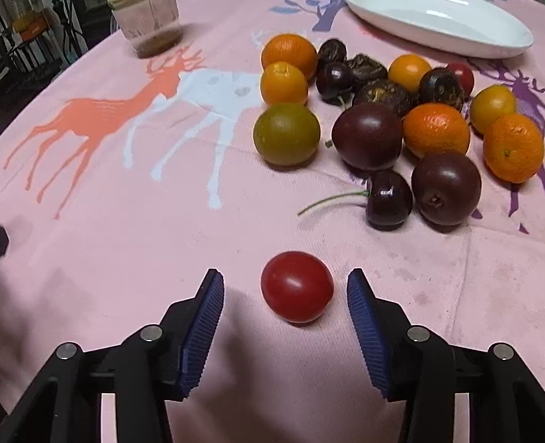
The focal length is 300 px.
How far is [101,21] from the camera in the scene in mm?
1210

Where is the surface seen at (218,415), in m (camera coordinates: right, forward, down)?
(-0.024, 0.110, 0.085)

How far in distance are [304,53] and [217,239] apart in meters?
0.151

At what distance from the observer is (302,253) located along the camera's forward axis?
0.125 metres

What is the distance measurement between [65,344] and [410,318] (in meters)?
0.134

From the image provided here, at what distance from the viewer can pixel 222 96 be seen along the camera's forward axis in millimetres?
232

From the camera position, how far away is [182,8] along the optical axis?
387 mm

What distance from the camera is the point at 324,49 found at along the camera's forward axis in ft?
0.723

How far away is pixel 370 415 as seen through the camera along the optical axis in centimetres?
10.2

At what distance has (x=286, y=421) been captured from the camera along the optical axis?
10.6 centimetres

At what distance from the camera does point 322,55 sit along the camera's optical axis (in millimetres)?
218

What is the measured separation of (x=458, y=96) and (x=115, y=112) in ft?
0.968

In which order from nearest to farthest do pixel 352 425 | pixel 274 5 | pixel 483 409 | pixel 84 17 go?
pixel 483 409, pixel 352 425, pixel 274 5, pixel 84 17

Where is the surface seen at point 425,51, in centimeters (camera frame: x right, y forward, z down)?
(15.2, 23.8, -16.8)

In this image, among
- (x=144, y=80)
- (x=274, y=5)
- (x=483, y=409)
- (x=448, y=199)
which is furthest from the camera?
(x=274, y=5)

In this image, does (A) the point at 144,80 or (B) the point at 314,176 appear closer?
(B) the point at 314,176

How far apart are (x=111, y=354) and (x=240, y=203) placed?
0.366 ft

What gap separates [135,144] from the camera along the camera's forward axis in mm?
216

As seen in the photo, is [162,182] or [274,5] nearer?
[162,182]

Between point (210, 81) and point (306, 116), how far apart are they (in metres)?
0.133

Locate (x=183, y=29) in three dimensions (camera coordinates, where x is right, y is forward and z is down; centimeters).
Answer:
(-12.6, 33.8, -26.0)

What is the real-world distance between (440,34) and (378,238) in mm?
210
